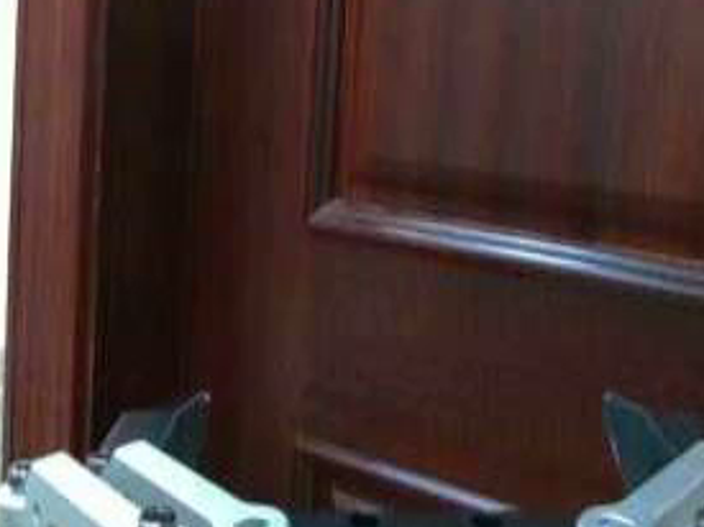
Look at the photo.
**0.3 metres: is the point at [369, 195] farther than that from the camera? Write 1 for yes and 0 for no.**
1

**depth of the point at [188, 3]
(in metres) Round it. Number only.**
0.66

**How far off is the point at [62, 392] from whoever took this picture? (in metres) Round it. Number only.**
0.62

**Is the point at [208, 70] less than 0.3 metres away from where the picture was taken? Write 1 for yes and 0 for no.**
0

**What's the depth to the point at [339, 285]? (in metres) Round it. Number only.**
0.63

